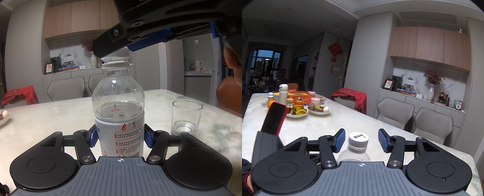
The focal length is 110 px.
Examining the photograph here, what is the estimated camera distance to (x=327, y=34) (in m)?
2.642

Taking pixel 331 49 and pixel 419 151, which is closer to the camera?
pixel 419 151

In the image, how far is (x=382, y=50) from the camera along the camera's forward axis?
1.552 metres

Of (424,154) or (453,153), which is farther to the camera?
(453,153)

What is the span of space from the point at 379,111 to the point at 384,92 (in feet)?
1.071

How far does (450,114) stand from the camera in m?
1.032

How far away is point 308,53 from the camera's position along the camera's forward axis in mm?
3176

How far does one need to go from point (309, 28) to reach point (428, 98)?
3416 millimetres

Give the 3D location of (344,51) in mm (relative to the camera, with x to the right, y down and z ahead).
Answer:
(-545, -1653, 3205)

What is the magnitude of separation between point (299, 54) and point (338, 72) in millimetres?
2031

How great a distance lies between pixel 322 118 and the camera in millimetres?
663

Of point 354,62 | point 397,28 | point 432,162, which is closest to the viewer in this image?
point 432,162

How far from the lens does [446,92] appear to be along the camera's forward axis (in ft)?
4.260

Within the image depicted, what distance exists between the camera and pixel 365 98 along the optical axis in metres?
1.330

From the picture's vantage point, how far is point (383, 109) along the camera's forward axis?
134.9 cm

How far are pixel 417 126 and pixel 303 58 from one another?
3968mm

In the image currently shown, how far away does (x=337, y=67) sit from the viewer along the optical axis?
3214mm

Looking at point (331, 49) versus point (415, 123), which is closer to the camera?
point (415, 123)

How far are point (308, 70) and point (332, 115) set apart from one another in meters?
2.947

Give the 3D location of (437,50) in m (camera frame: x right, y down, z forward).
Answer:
(0.993, -0.723, 1.140)

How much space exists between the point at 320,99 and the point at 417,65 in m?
1.476

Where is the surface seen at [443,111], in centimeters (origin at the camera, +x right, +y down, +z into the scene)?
(96.0, 9.1, 108.2)

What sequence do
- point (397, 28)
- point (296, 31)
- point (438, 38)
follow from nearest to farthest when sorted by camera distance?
1. point (438, 38)
2. point (397, 28)
3. point (296, 31)
